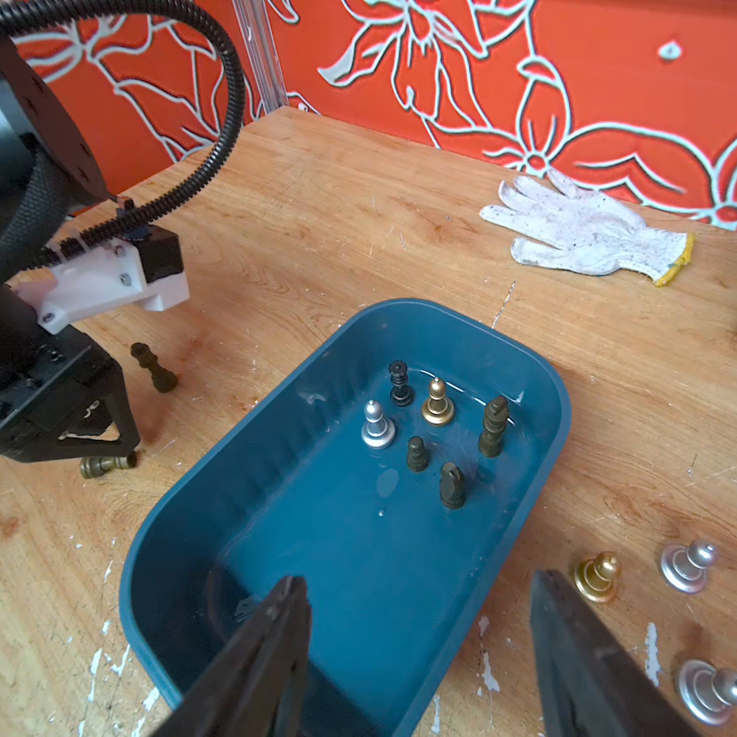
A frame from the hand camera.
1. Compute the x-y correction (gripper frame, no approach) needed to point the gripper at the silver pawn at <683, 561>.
right 15.2 cm, down 11.7 cm
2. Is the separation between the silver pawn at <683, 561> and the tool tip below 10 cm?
nope
